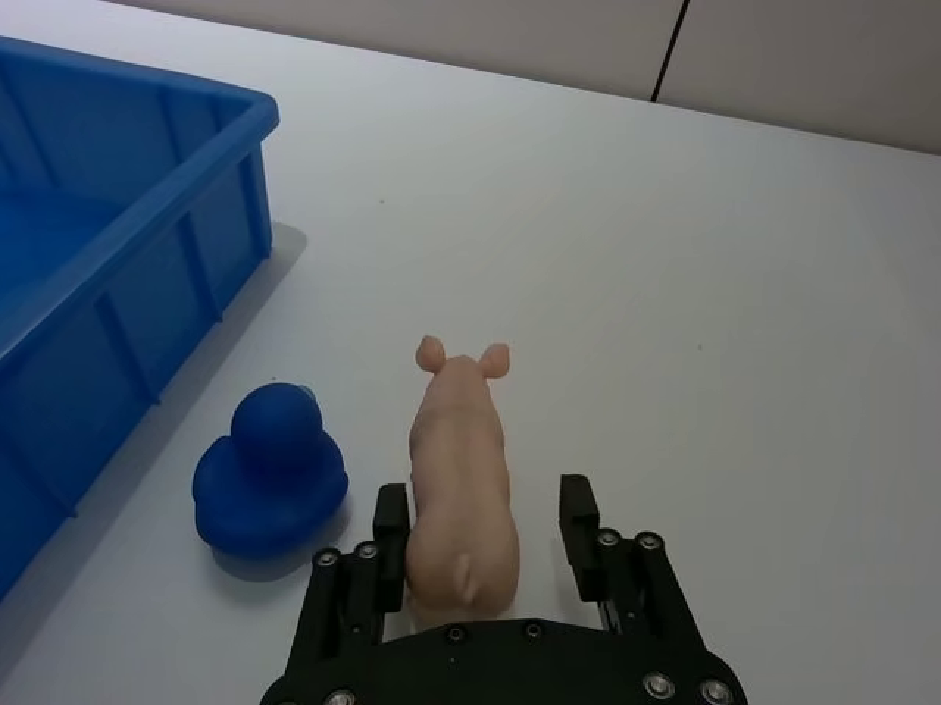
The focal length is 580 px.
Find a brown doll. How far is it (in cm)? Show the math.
Location: (462, 554)
Opposite edges: (412, 478), (507, 478)
Size in pixels = 507 − 412 = 95 px
Actual size ≈ 2.7 cm
Depth = focal length × actual size ÷ size in pixels = 580 × 2.7 ÷ 95 = 16.5 cm
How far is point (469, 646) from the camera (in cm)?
10.8
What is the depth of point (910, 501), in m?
0.223
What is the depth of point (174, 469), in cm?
19.8
